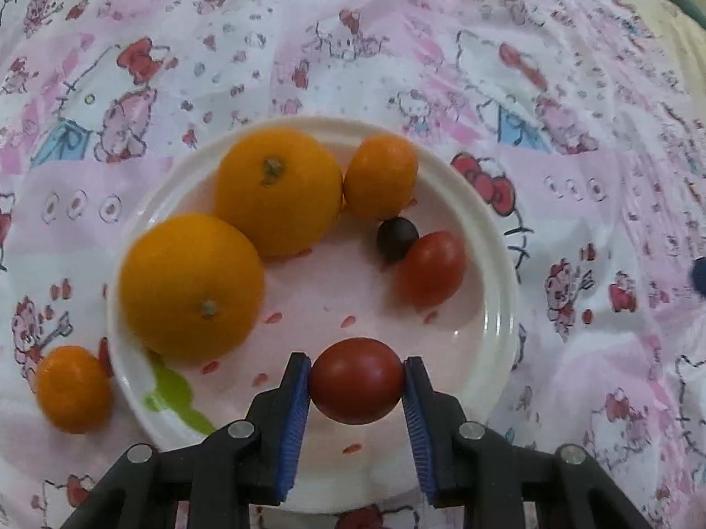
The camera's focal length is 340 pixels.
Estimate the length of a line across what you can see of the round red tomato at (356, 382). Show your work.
True span ≈ 2.9 cm
Edges: (356, 338), (356, 425)
Span in pixels = 425 − 338 = 87 px
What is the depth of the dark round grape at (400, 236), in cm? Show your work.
True span ≈ 2.3 cm
Edges: (377, 247), (417, 229)
Span in pixels = √((417 − 377)² + (247 − 229)²) = 44 px
Depth = focal length × true span / span in pixels = 340 × 2.3 / 44 = 17.8 cm
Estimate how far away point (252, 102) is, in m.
0.188
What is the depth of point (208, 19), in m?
0.206
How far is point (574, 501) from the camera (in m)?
0.047
